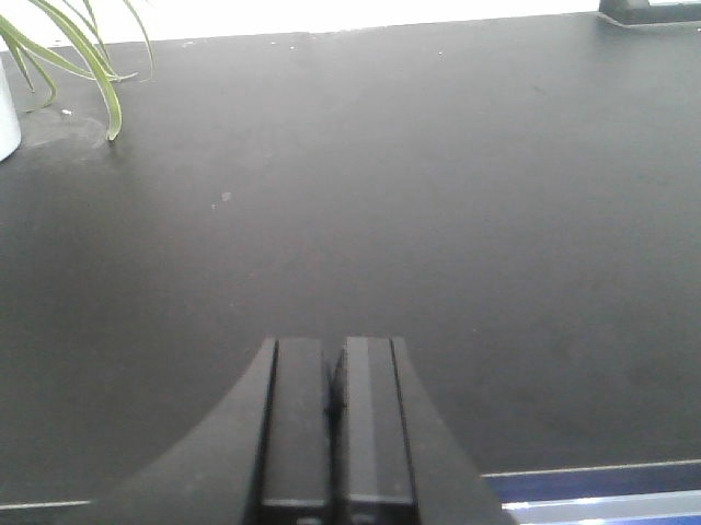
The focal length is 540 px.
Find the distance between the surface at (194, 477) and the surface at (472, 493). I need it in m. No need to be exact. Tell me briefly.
approx 0.04 m
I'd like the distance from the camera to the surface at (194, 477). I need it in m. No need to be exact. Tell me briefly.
Estimated at 0.07 m.
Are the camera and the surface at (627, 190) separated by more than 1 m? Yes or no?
No.
